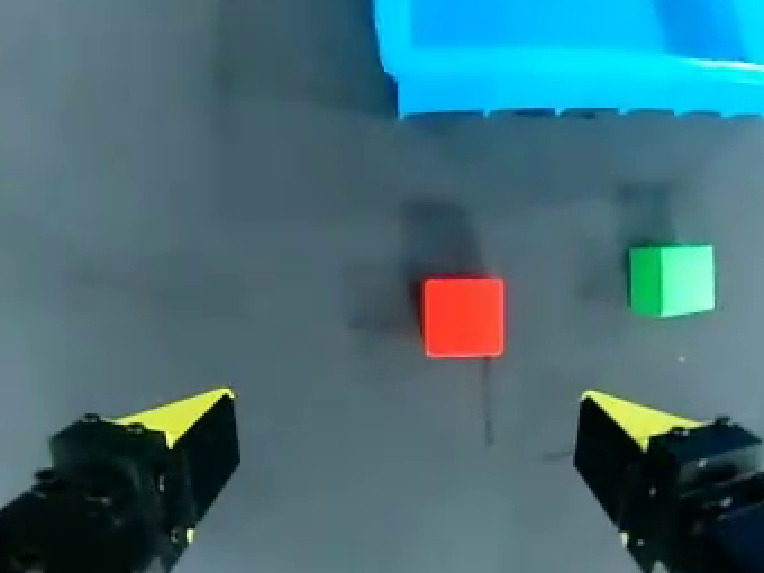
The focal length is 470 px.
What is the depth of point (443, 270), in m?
0.202
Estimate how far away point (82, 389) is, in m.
0.189
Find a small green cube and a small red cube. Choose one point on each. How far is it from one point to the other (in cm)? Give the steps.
Small green cube: pixel (670, 277), depth ≈ 17.5 cm
Small red cube: pixel (461, 304), depth ≈ 17.4 cm
Offset across the image ≈ 9.0 cm
Depth offset = 17.5 − 17.4 = 0.1 cm
Distance = √(offset across the image² + depth offset²) = √(9.0² + 0.1²) = 9.0 cm
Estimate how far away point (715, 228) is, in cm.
20.6
